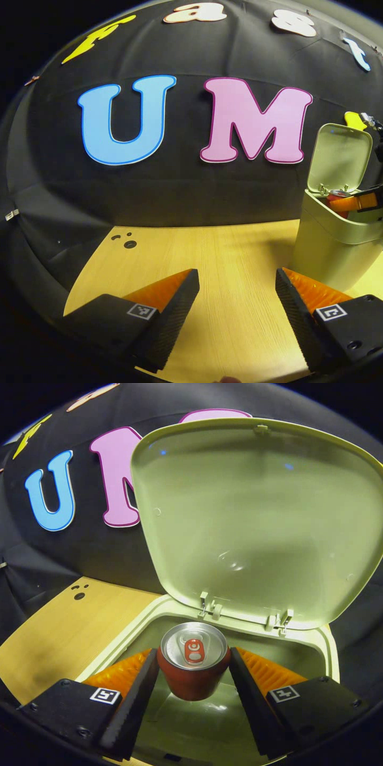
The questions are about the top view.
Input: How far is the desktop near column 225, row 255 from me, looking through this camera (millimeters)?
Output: ~510 mm.
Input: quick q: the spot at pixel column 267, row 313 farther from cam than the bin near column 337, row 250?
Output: Yep.
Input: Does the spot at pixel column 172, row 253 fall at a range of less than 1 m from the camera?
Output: Yep.
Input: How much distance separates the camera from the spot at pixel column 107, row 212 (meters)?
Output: ~0.645 m.
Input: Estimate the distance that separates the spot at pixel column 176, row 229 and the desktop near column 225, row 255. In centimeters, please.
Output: ~24.3 cm.
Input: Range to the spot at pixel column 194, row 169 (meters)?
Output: ~0.529 m.
